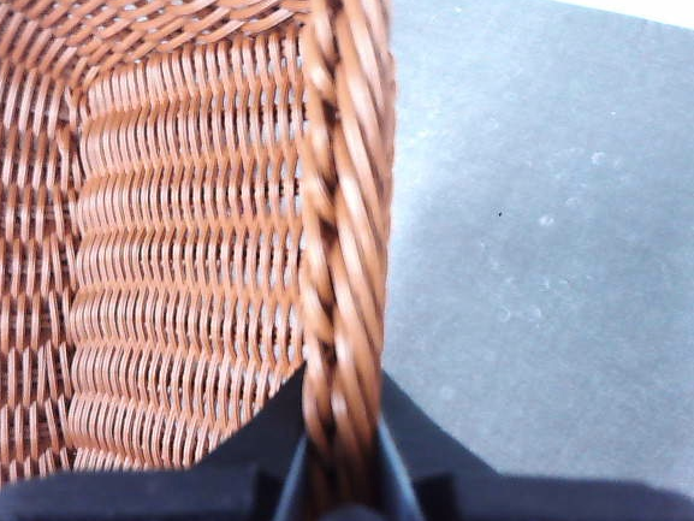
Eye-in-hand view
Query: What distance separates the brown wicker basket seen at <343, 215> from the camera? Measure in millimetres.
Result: ~93 millimetres
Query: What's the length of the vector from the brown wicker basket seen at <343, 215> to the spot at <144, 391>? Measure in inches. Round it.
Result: ~6 inches
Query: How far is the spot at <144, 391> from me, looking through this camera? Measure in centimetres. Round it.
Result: ~21 centimetres
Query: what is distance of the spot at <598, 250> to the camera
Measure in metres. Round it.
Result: ~0.46 metres
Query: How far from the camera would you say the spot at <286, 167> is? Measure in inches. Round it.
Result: ~7 inches
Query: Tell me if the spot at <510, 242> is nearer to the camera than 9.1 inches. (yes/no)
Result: no
